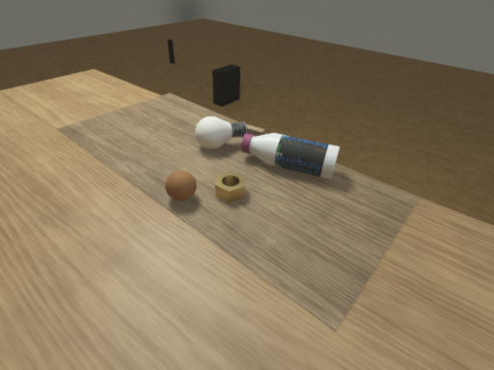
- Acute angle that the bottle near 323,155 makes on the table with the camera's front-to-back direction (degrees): 71°
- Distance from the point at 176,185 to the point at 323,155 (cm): 20 centimeters
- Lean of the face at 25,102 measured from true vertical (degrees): 90°
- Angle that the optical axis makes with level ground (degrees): 37°
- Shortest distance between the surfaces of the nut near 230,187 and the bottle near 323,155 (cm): 6 centimeters
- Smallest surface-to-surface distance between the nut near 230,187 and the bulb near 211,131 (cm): 8 centimeters
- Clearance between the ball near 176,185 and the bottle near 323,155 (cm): 10 centimeters
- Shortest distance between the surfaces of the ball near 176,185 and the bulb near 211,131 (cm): 9 centimeters
